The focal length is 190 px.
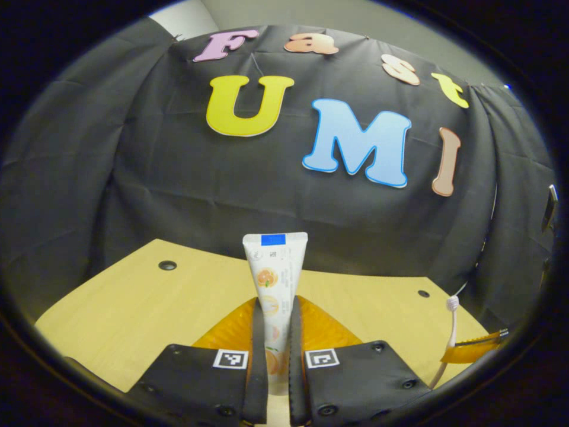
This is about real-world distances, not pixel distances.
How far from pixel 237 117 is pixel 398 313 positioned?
0.857m

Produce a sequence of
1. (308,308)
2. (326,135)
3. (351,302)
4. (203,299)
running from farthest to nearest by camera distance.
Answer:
(326,135)
(351,302)
(203,299)
(308,308)

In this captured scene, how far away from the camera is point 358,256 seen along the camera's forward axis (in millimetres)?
648

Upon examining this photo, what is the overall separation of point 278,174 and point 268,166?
0.043 m

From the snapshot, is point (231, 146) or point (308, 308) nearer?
point (308, 308)

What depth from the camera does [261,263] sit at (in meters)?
0.108

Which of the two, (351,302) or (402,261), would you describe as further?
(402,261)

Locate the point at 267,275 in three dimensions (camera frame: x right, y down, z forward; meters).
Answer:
(-0.010, 0.042, 0.108)

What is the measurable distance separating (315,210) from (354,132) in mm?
329

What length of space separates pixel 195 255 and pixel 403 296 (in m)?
0.724

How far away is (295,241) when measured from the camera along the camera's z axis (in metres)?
0.111

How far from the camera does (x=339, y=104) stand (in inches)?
20.65

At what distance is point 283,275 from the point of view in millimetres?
109

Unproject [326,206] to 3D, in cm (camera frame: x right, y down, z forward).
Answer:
(14.0, -2.8, 61.3)

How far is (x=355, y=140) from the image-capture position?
21.87 inches

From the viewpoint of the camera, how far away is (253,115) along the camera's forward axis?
554 mm

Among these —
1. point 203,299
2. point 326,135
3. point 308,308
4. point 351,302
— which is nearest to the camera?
point 308,308

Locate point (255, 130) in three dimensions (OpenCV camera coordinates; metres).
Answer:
(-0.091, -0.309, 0.565)

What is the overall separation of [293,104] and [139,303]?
76.7 centimetres

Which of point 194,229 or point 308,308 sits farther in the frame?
point 194,229

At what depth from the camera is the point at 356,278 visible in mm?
605

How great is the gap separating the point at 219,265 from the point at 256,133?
19.34 inches

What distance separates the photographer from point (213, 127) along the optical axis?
559 mm
